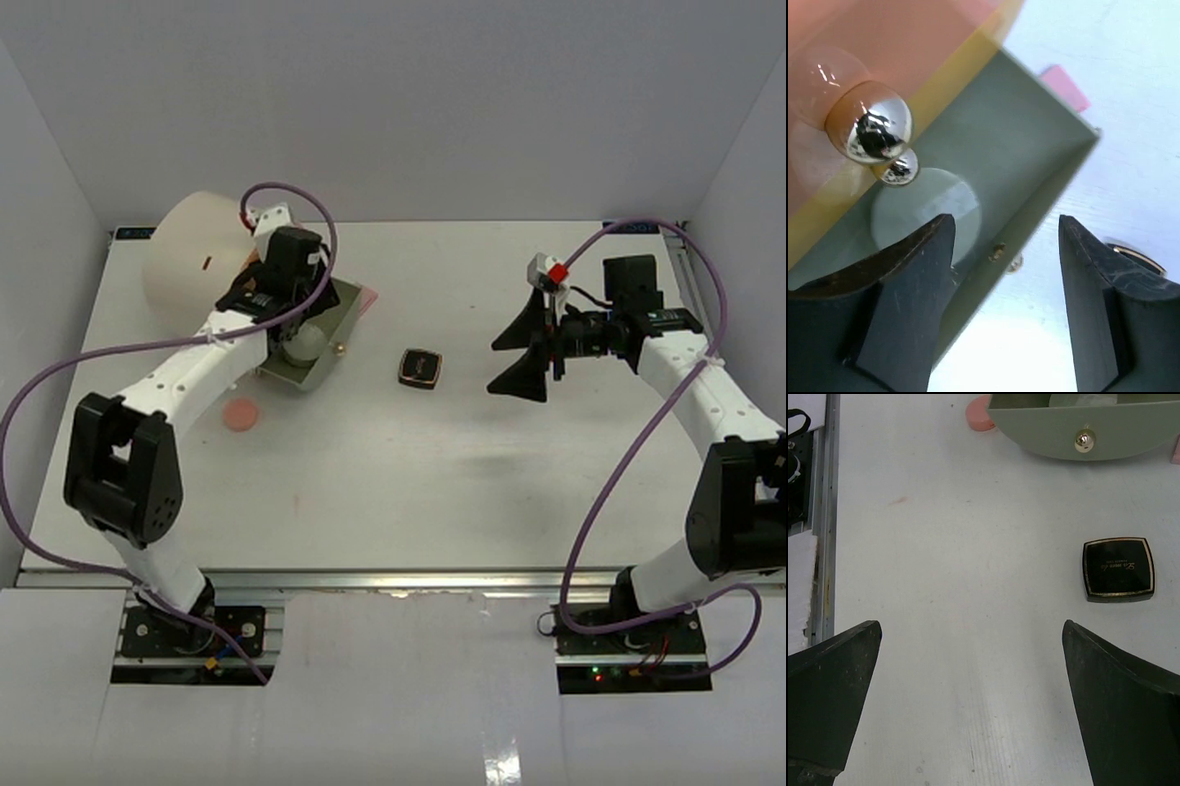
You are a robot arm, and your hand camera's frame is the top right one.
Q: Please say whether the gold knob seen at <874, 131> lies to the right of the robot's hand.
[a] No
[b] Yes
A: a
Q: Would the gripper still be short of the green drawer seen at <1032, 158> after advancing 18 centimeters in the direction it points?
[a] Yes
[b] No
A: b
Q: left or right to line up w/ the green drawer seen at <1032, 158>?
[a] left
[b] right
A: b
